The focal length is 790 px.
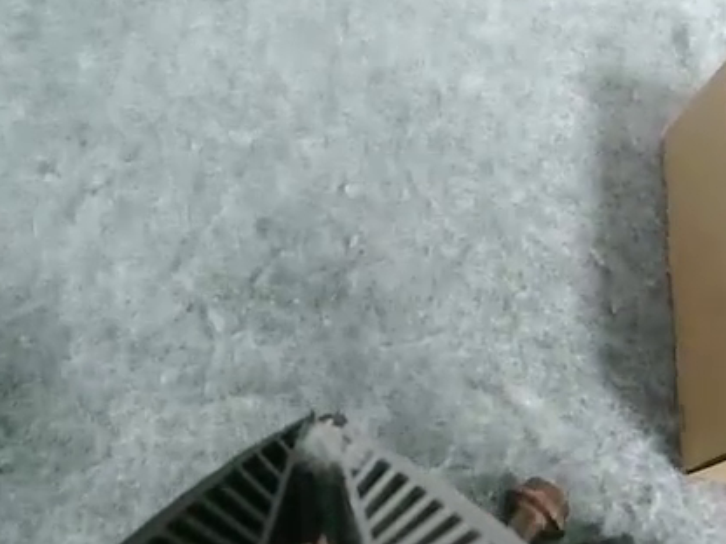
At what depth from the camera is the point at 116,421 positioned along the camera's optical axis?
219 millimetres

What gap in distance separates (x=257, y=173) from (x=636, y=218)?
0.484 feet

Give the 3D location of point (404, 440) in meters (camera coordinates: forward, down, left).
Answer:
(0.237, 0.051, -0.013)

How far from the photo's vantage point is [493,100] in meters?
0.323

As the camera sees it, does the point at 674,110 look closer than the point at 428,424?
No

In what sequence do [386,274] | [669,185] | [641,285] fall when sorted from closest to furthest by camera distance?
1. [386,274]
2. [641,285]
3. [669,185]

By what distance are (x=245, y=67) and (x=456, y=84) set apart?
0.278 ft

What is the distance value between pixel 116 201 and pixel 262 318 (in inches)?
2.41

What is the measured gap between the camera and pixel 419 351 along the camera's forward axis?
0.254 meters

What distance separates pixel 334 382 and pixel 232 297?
0.042 m

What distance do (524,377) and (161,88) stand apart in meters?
0.162

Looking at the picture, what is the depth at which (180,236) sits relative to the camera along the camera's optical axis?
25.5 cm

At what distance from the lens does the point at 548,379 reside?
26.1 cm

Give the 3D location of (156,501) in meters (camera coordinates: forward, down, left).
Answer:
(0.211, 0.062, 0.056)

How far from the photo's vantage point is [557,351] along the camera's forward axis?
268 millimetres

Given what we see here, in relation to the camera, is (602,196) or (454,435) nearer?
(454,435)

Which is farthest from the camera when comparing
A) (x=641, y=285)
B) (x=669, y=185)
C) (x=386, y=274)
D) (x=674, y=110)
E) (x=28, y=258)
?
(x=674, y=110)

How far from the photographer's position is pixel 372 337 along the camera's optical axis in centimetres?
25.3

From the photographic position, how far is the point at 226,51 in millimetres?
300

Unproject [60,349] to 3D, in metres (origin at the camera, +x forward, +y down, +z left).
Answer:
(0.226, 0.022, 0.087)

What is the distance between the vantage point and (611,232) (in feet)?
0.990

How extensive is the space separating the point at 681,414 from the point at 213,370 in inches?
6.19

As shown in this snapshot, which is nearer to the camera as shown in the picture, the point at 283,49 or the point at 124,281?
the point at 124,281
